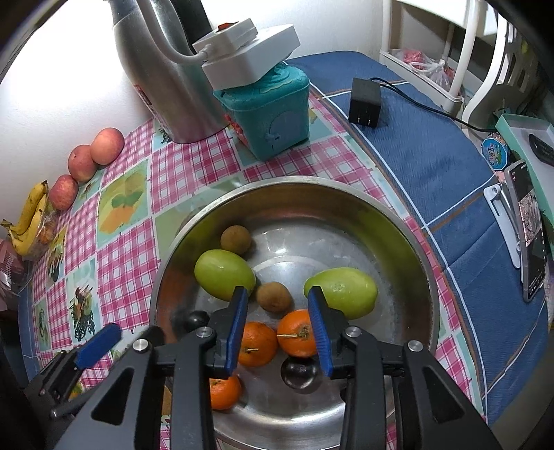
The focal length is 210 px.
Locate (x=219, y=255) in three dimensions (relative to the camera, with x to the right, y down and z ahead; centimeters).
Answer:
(-4.4, 1.4, 15.9)

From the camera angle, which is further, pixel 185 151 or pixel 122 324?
pixel 185 151

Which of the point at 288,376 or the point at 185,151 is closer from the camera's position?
the point at 288,376

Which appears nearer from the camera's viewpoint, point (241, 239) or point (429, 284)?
point (429, 284)

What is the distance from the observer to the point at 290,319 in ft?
0.468

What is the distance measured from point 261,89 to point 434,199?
0.203 metres

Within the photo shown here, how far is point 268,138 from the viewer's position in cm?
19.4

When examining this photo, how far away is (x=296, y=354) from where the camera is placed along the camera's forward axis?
0.134 metres

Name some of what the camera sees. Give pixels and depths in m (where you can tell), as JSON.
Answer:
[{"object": "steel bowl", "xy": [412, 242], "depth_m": 0.138}, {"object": "stand", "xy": [504, 228]}, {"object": "steel kettle", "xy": [166, 69]}, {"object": "white power strip", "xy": [249, 52]}, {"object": "black adapter", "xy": [364, 102], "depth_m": 0.192}, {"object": "teal box", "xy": [274, 111], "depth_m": 0.165}]

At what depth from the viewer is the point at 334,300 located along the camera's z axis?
137 millimetres

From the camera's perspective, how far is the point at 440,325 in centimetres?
13.8

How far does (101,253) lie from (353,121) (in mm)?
386

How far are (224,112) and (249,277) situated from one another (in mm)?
222

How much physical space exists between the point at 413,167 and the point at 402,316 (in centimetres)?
16.2

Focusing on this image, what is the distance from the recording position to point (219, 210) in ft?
0.586

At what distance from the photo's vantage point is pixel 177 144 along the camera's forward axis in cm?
27.2

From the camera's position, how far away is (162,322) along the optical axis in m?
0.156

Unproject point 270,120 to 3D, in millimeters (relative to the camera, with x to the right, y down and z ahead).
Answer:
(-5, -108, 175)
